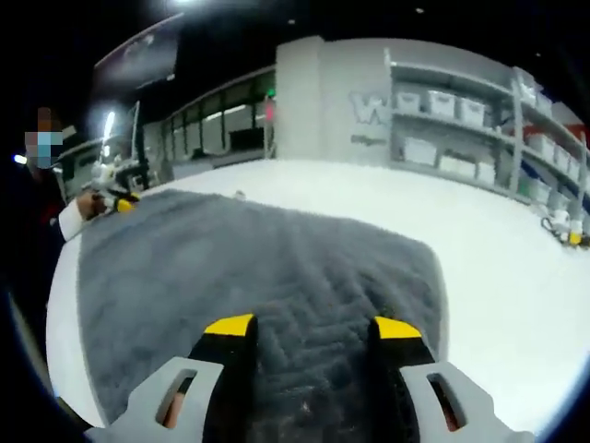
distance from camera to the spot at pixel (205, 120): 158.9 inches.
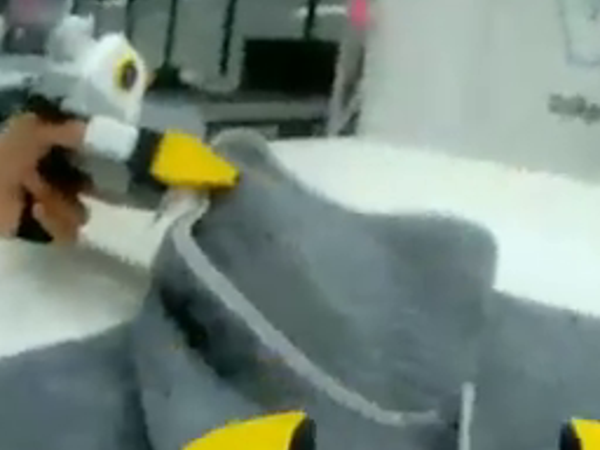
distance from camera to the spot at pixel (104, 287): 12.9 inches.
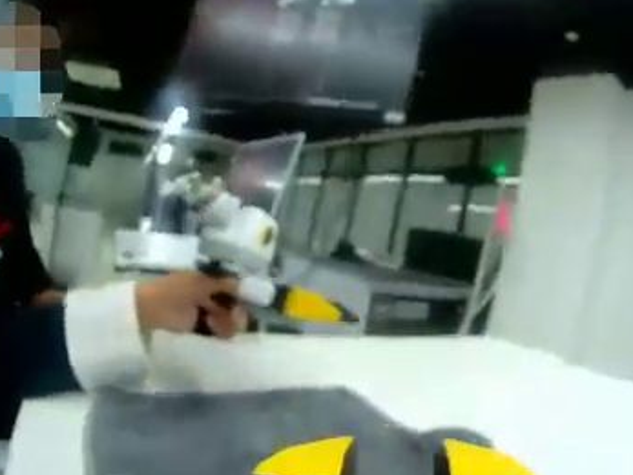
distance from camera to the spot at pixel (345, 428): 15.8 inches.
